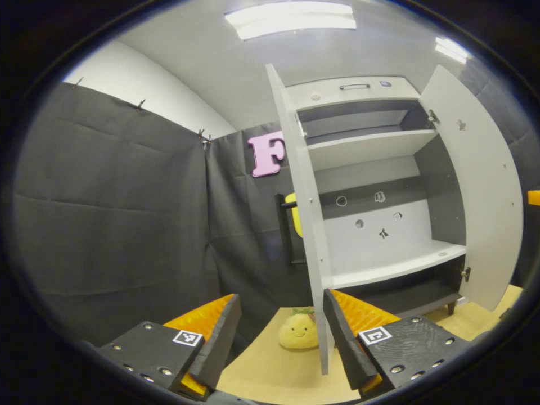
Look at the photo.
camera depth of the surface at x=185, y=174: 971 millimeters.
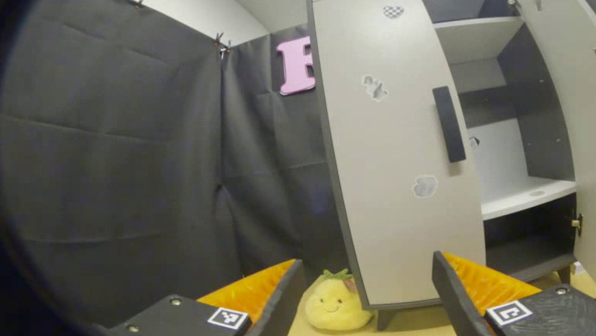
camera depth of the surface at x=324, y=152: 1030 millimeters.
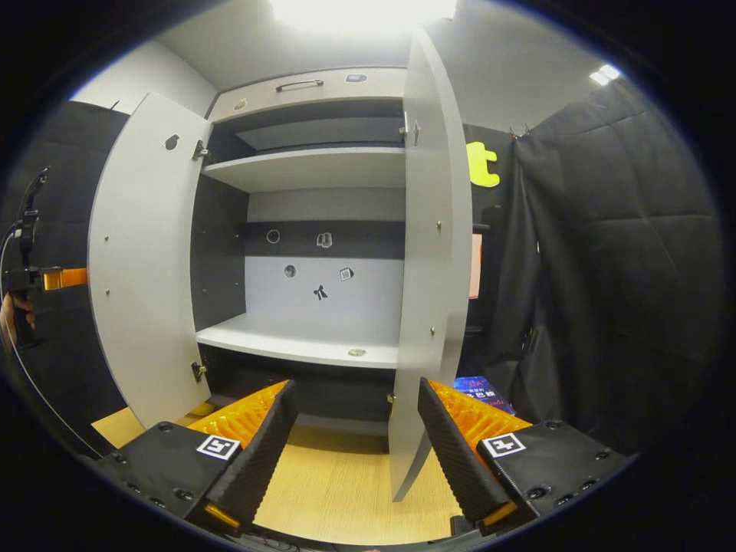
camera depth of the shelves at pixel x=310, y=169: 472 millimeters.
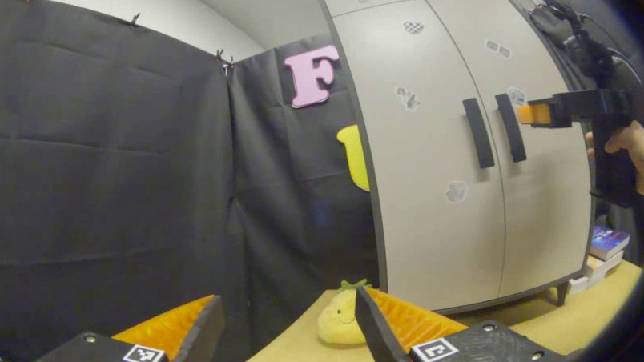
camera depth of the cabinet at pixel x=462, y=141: 453 millimeters.
